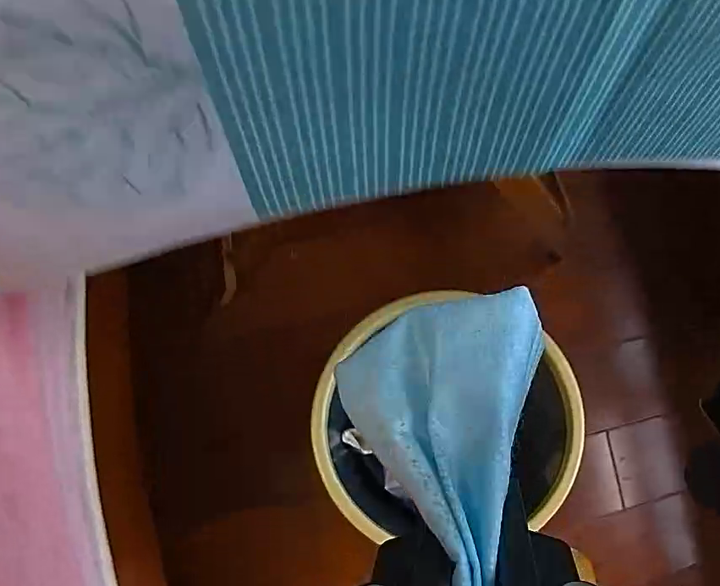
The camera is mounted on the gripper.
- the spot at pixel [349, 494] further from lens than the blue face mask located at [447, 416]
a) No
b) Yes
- b)
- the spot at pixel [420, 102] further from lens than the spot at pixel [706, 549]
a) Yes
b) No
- b)
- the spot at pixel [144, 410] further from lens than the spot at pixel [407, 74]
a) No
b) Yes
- b)
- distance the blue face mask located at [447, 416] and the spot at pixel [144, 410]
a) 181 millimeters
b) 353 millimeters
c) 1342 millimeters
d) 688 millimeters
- d)
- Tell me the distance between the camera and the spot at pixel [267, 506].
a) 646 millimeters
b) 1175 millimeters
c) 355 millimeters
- a)
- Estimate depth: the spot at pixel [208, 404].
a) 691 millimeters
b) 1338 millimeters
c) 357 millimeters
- a)
